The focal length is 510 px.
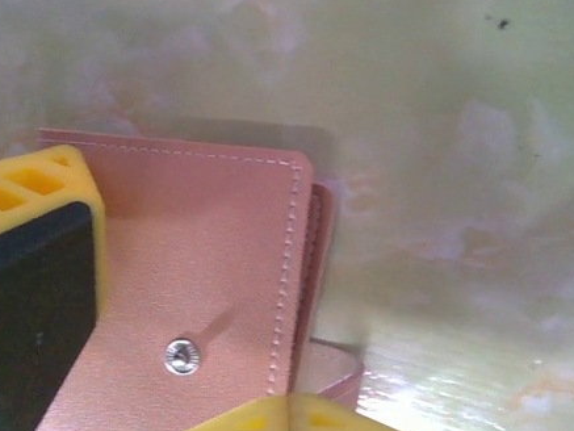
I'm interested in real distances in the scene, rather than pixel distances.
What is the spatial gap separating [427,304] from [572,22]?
0.233 feet

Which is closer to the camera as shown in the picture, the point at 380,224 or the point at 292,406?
the point at 292,406

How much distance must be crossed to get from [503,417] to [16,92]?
156mm

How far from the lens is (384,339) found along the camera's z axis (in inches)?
5.12

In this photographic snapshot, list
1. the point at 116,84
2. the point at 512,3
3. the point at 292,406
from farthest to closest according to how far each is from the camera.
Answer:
1. the point at 116,84
2. the point at 512,3
3. the point at 292,406

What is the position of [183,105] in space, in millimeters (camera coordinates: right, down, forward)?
(-27, -28, 133)

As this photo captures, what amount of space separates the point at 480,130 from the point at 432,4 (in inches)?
1.21

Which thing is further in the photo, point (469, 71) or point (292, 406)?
point (469, 71)

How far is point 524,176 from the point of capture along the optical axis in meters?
0.118

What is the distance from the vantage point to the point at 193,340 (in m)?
0.125

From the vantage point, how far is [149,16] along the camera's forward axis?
13.1 centimetres

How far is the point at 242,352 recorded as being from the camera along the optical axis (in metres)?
0.123

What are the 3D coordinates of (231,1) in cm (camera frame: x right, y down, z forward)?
(-1.4, -5.3, 12.6)

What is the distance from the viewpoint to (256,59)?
0.127 meters

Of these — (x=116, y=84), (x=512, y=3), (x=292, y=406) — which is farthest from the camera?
(x=116, y=84)

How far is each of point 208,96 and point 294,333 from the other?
64 millimetres

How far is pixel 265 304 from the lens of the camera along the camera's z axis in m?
0.120

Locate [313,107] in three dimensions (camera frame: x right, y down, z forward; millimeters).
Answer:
(6, -26, 126)

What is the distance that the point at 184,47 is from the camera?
130 mm

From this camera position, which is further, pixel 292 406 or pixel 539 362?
pixel 539 362

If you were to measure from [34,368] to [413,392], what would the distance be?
0.089 m

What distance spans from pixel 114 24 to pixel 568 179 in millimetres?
118

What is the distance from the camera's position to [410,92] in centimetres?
12.1
